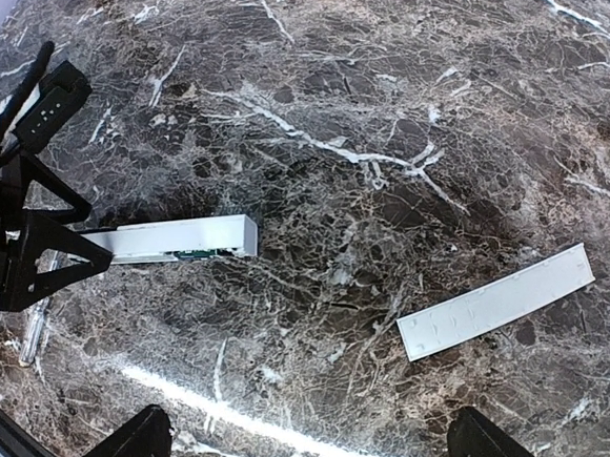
If the gripper slid straight sideways into the flat white cover strip, which side of the flat white cover strip, as the camera sees it, would not take the hit, right or left?
=> Right
Is the flat white cover strip lost if only the left half of the frame is kept?
=> Yes
